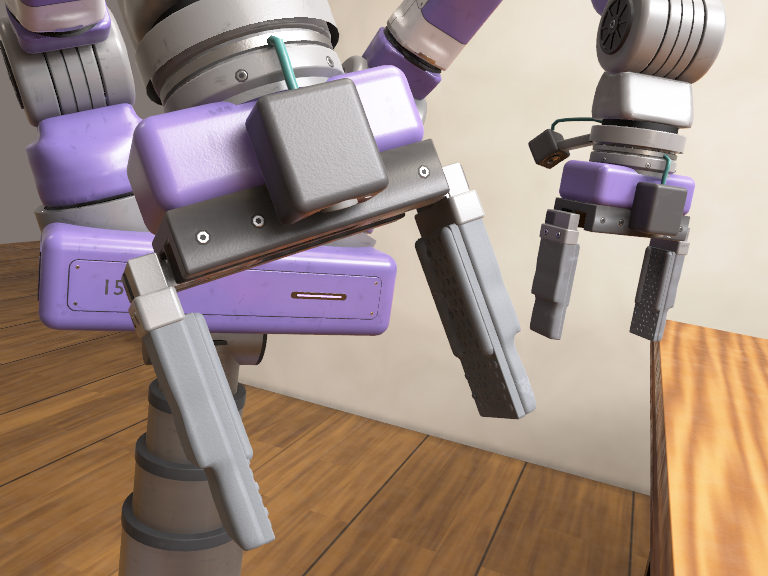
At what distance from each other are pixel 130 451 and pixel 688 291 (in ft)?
6.338

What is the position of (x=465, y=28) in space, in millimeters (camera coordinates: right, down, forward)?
(91, -291, 802)

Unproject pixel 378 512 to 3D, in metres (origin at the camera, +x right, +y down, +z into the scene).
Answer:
(-0.017, 0.681, 2.167)

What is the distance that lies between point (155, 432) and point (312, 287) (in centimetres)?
28.7

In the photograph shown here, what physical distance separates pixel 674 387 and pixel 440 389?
1.660 metres

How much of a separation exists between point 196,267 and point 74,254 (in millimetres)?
529

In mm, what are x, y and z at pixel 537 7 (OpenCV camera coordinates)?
(531, -970, 2471)

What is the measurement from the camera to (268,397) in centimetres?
297.6

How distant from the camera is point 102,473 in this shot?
2.162 meters

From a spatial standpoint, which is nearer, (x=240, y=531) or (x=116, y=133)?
(x=240, y=531)

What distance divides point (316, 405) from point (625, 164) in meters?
2.550

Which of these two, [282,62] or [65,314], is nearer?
[282,62]

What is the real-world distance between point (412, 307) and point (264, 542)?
2560mm

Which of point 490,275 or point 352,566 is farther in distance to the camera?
point 352,566

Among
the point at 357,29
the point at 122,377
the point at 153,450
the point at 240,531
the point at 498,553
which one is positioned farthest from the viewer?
the point at 122,377

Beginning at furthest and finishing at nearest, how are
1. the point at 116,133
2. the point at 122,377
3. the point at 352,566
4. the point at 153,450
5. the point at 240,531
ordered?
the point at 122,377 → the point at 352,566 → the point at 153,450 → the point at 116,133 → the point at 240,531

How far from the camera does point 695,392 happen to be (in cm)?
114.3

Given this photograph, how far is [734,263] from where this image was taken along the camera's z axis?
2.363 metres

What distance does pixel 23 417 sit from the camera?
2.463 meters

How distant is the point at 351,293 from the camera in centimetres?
81.2

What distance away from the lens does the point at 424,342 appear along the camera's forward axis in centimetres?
277.6

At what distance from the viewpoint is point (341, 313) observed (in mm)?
812

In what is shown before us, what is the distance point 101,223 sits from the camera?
2.386 feet
